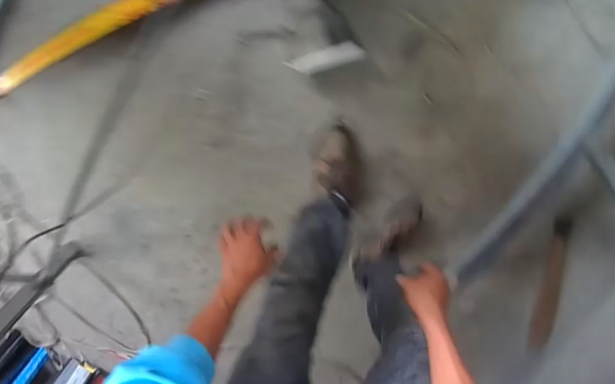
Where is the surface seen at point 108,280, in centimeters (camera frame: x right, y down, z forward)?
(-66.1, 31.4, 116.0)

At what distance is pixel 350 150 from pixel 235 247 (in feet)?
1.462

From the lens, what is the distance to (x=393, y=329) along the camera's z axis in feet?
1.920

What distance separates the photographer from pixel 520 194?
862 millimetres

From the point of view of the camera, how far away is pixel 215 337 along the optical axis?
0.453 m

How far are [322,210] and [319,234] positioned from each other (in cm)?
6.6

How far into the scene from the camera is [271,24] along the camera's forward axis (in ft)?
2.628

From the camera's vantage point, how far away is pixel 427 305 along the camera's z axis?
51.0 centimetres

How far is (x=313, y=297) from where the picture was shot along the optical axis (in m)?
0.609

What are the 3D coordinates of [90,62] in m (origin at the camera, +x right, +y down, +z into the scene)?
(-0.578, -0.347, 0.878)

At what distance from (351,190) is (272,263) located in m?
0.396

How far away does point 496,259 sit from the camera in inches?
38.41

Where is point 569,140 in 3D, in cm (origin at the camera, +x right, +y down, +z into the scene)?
(64.8, -10.9, 78.0)

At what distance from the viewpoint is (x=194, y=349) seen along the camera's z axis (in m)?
0.405

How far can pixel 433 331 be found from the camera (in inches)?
19.24

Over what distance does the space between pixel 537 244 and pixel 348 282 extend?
572mm
